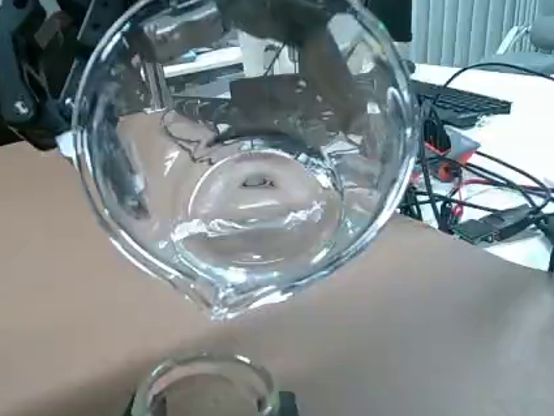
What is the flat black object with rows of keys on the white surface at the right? It is a computer keyboard.
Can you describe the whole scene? A clear, round glass vessel fills much of the upper view, with black mechanical parts at the upper left. Below it is a brown surface and the rim of another clear container at the bottom edge. In the background on the right, a white desk holds a black keyboard and a tangle of red and black cables.
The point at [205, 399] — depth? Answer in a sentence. It's 14.7 cm away.
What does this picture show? A clear glass beaker with a pouring spout is held over a brown surface, with the rim of another glass container below it.
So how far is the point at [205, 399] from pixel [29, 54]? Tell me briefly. Roughly 17.6 cm in a straight line.
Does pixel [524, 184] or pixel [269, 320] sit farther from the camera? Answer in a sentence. It would be pixel [524, 184].
